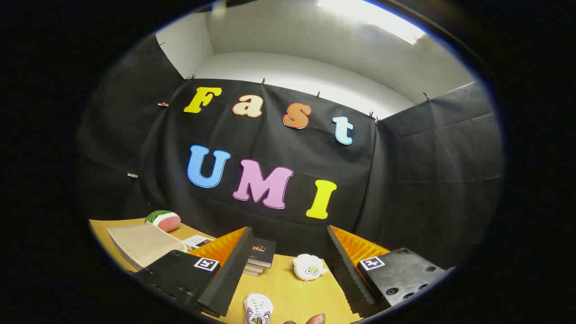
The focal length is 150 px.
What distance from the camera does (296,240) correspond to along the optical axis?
3.113 feet

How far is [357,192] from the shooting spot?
1.095m

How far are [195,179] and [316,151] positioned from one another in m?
0.957

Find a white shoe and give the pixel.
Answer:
[258,309]

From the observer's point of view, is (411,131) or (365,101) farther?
(365,101)

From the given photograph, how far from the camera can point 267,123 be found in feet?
3.541

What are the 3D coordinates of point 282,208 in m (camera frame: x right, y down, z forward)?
(-0.069, 0.323, 0.984)

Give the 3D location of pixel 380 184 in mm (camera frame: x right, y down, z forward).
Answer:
(728, 161, 1068)

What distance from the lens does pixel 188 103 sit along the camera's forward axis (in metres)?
1.020

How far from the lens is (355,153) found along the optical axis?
115.9 cm

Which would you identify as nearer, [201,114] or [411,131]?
[411,131]

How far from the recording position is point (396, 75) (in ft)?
4.245

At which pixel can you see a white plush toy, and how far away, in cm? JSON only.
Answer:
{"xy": [308, 267], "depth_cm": 51.7}

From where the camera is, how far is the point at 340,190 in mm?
1075

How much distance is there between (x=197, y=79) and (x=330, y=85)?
5.015ft

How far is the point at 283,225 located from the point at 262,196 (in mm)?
278

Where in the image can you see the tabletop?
(288, 283)

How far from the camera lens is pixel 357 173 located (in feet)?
3.685

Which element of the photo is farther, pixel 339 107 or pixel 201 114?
pixel 339 107

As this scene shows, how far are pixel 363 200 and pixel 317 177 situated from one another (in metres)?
0.458
